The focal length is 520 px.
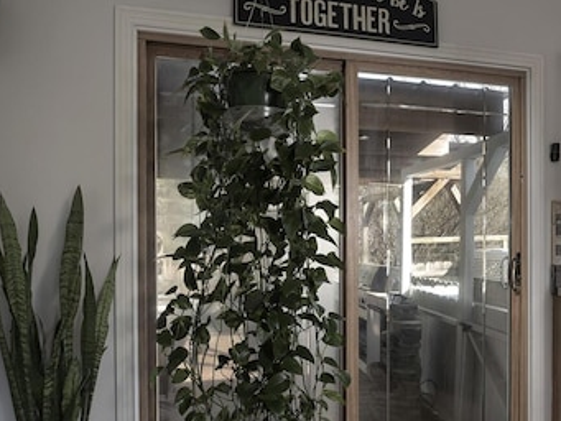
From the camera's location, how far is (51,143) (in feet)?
7.05

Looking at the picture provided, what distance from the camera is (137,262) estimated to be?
7.18ft

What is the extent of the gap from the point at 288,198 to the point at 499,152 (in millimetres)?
1317

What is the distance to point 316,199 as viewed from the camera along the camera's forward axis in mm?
2371

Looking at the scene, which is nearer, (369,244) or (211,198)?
(211,198)

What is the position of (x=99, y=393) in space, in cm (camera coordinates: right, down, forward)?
(-70, 72, 214)

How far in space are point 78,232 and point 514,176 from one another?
1.96 m

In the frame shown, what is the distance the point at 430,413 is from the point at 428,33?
1822mm

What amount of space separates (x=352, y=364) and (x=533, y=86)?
1.63m

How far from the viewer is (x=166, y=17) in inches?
87.4

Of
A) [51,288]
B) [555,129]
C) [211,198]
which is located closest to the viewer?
[211,198]

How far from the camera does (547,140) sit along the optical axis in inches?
97.7

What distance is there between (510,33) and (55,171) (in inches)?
84.3

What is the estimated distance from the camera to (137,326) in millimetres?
2180

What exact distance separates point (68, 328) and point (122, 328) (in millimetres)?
352

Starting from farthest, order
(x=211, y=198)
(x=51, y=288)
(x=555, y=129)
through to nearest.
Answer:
(x=555, y=129), (x=51, y=288), (x=211, y=198)

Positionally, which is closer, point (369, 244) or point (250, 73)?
point (250, 73)

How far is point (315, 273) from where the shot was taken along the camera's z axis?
1815 mm

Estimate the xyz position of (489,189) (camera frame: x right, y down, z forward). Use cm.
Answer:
(105, -10, 249)

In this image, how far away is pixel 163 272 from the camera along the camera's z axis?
2272 mm

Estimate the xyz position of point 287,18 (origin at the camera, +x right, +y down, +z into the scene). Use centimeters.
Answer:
(4, -81, 228)

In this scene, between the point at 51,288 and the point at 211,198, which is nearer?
the point at 211,198

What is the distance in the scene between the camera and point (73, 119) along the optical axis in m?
2.17
